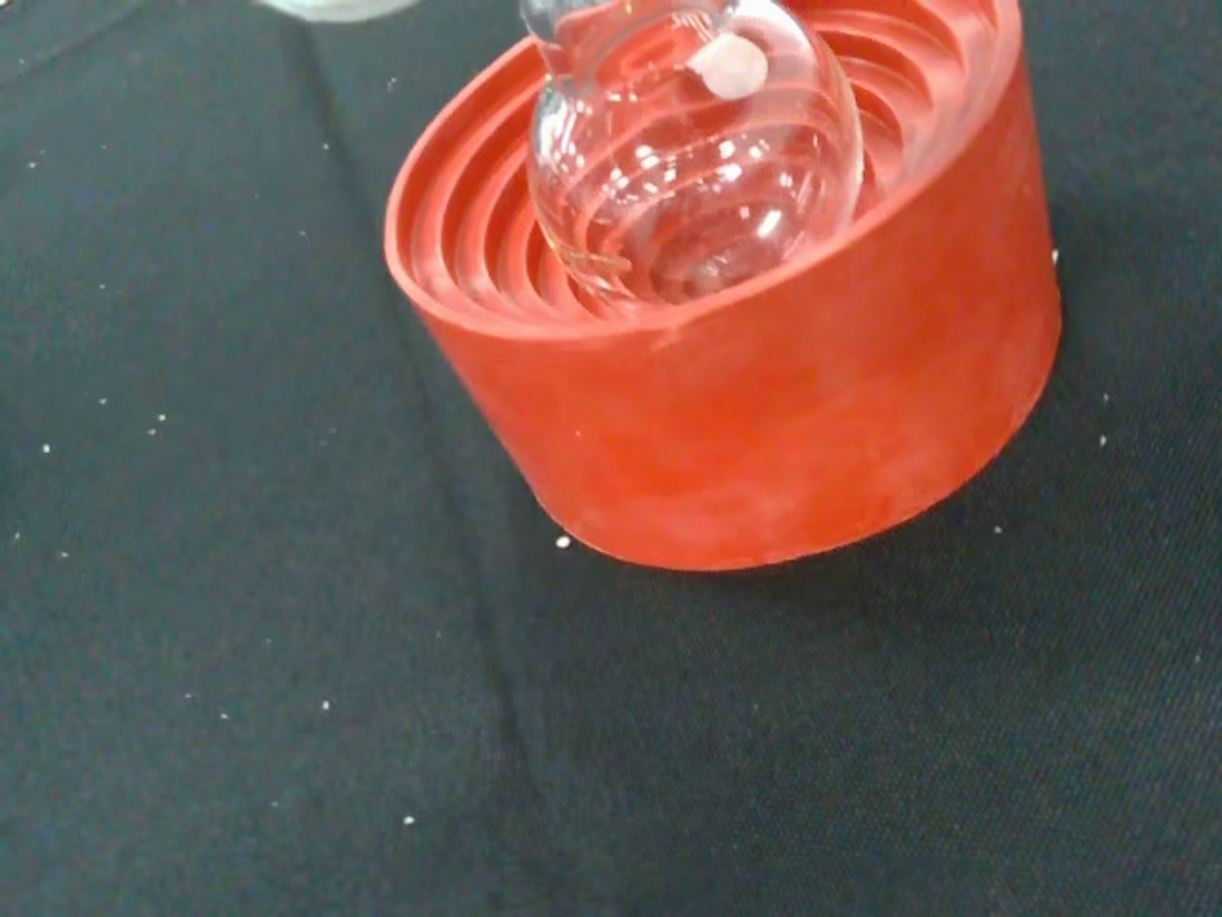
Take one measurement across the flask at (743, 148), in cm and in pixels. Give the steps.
Physical size ≈ 4.8 cm
Endpoints: (527, 158), (862, 144)
Size in pixels = √((862 - 527)² + (158 - 144)²) = 335 px
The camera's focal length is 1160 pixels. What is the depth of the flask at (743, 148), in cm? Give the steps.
Depth = focal length · physical size / size in pixels = 1160 · 4.8 / 335 = 16.6 cm
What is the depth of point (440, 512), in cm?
20.7
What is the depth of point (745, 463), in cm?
15.6
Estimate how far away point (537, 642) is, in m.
0.18
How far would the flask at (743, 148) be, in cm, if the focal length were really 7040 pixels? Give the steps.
Depth = focal length · physical size / size in pixels = 7040 · 4.8 / 335 = 100.9 cm
